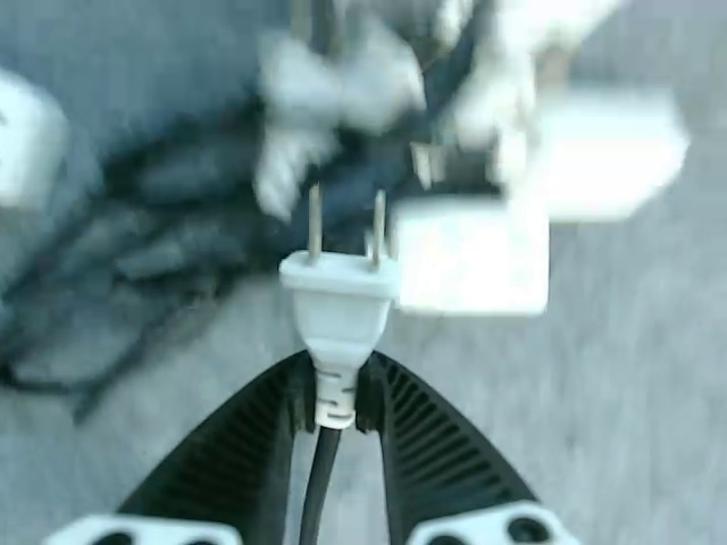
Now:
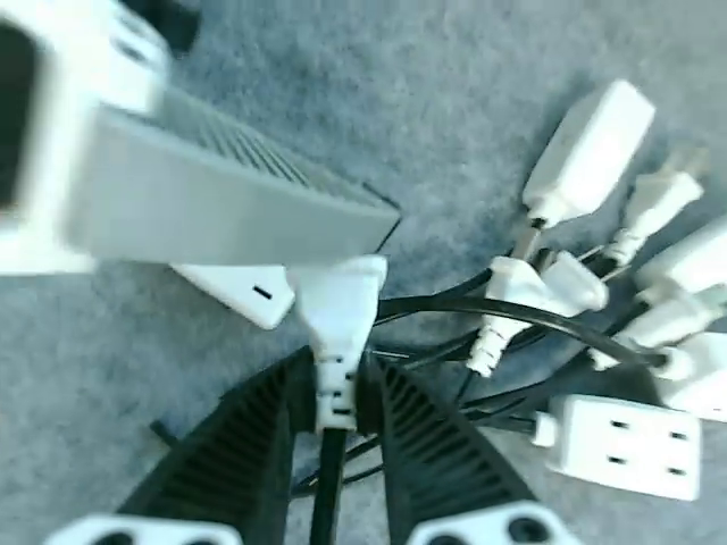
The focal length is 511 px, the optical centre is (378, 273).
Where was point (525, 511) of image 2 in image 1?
on the gripper
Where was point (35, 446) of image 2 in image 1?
out of view
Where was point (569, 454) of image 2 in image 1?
[394, 255]
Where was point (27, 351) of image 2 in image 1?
out of view
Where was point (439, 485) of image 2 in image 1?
on the gripper
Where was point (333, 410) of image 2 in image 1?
moved
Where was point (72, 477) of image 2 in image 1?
out of view
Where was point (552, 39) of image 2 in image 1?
out of view
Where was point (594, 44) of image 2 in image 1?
out of view
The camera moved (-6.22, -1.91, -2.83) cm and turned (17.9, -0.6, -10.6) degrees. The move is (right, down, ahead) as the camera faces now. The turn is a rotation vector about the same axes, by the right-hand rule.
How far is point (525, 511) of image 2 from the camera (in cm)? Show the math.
Match in image 1: it moves with the camera, so can't triangulate
Depth ≈ 7.6 cm
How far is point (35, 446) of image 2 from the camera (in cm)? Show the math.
Match in image 1: out of view, so can't triangulate
Depth ≈ 16.9 cm
